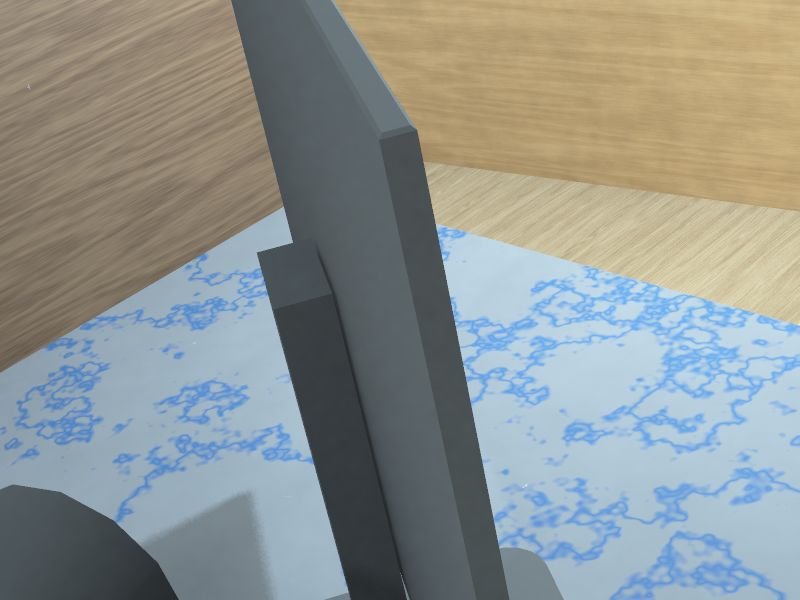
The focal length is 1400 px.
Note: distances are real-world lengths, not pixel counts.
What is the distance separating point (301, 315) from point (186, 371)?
1.758 feet

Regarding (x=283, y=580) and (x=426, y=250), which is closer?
(x=426, y=250)

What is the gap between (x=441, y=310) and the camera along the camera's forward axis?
30.2cm

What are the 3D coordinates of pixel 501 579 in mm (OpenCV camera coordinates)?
(25, 68, 340)

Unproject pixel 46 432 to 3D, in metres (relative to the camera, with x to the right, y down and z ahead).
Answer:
(-0.267, 0.100, 1.059)

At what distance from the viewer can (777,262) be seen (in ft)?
8.277

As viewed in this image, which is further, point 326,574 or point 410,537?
point 326,574

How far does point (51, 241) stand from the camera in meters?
1.155

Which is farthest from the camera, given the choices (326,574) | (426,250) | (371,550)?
(326,574)

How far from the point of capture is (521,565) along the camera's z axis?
81.7 centimetres

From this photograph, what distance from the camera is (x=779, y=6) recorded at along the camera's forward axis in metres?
2.477

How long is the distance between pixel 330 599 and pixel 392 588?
176 mm

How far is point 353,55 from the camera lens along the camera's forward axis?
32.4cm

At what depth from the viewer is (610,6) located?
2683 mm

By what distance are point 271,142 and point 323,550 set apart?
25.9 centimetres

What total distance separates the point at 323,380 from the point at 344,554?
3.69 inches

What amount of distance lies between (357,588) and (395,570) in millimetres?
20

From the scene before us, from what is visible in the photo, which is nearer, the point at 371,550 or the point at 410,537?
the point at 410,537

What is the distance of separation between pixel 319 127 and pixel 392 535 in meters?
0.290

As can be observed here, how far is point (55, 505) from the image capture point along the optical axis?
52.0 centimetres

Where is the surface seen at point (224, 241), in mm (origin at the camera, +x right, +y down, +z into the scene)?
(-161, -54, 1284)

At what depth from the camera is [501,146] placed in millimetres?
3024

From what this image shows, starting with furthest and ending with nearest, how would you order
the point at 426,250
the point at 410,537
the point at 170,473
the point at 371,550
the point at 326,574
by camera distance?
1. the point at 170,473
2. the point at 326,574
3. the point at 371,550
4. the point at 410,537
5. the point at 426,250
